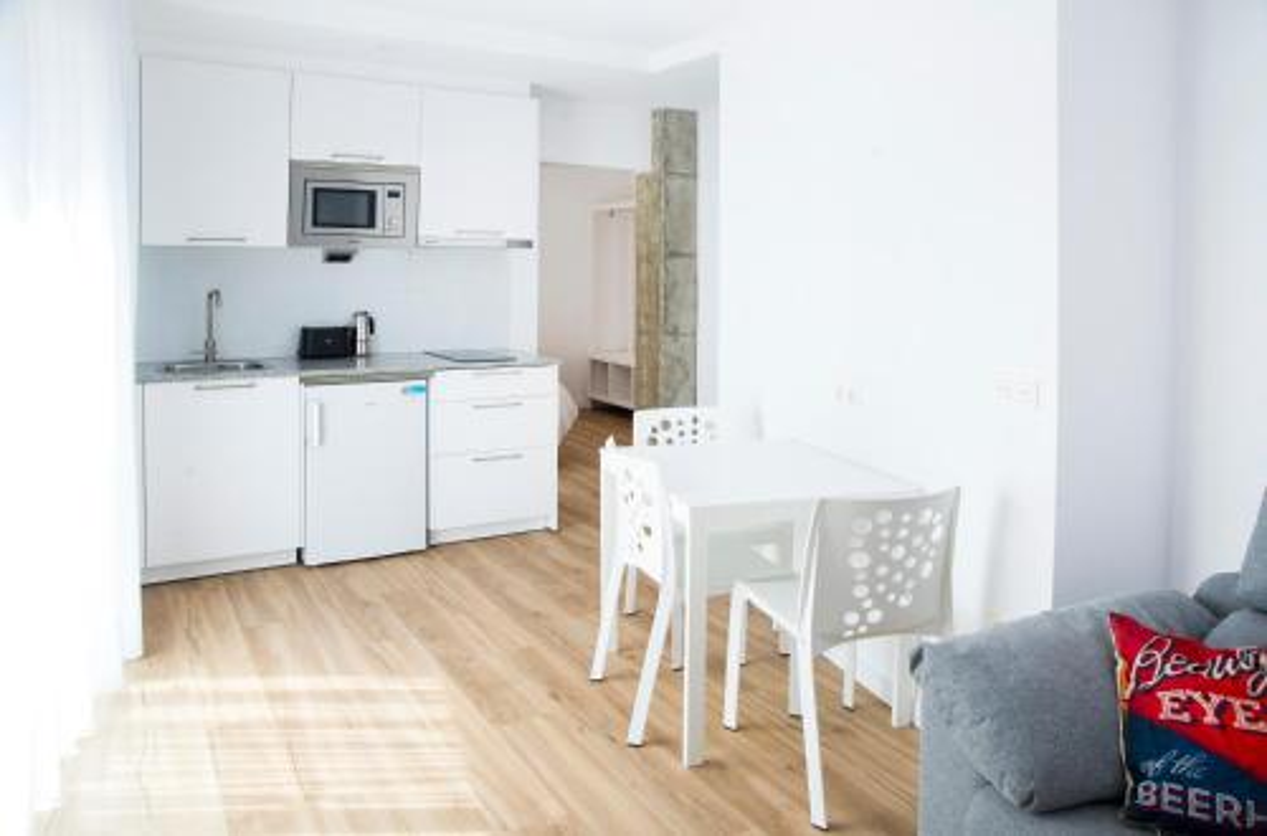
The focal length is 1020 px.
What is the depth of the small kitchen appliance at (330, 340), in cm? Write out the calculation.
Edges: (297, 343), (356, 342)
True size ≈ 30.3 cm
Size in pixels = √((356 - 297)² + (343 - 342)²) = 59 px
Distance from the camera = focal length × true size / size in pixels = 1020 × 30.3 / 59 = 523.8 cm
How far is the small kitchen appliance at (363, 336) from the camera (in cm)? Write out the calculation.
Edges: (362, 310), (366, 357)
True size ≈ 24.7 cm
Size in pixels = √((366 - 362)² + (357 - 310)²) = 47 px
Distance from the camera = focal length × true size / size in pixels = 1020 × 24.7 / 47 = 536.0 cm
